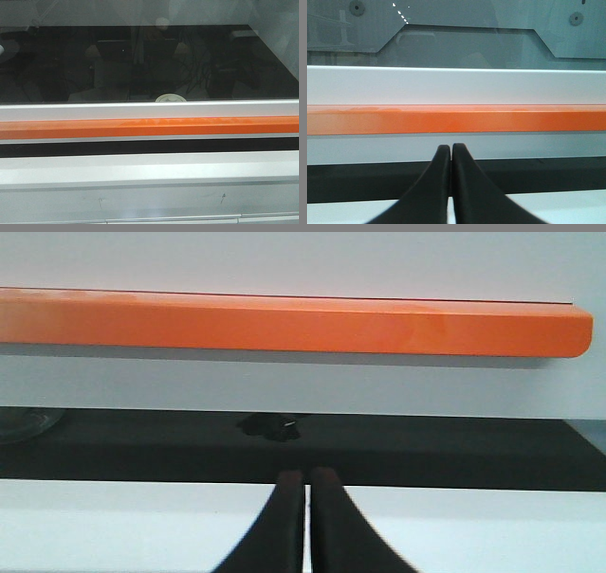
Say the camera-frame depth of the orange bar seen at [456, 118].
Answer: 21.3 centimetres
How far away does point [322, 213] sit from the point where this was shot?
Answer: 23.8 centimetres
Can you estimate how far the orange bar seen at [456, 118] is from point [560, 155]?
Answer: 13.4 centimetres
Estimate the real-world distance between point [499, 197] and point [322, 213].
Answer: 23.8 centimetres
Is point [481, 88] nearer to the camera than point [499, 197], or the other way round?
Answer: point [499, 197]
